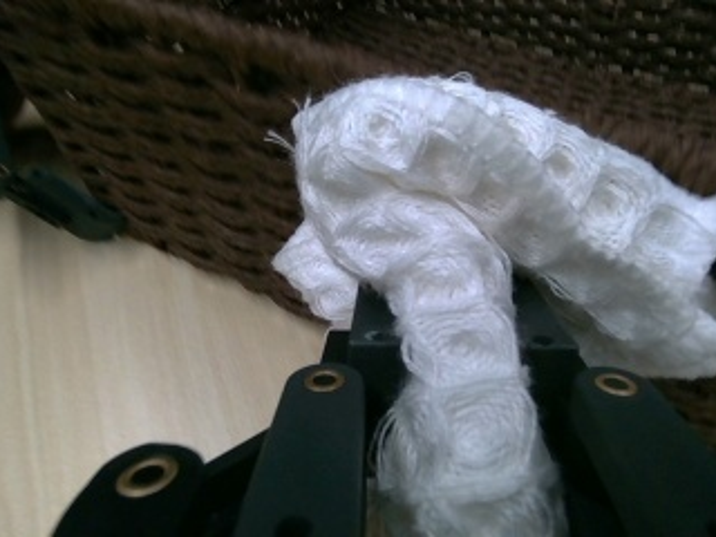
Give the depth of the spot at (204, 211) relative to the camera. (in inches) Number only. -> 7.2
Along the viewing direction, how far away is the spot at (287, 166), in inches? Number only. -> 5.4
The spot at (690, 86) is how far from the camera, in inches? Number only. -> 11.5
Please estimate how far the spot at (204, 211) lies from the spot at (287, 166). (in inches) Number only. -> 2.3
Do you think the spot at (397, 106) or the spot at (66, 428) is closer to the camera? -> spot at (397, 106)
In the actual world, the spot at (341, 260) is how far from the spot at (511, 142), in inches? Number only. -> 1.5
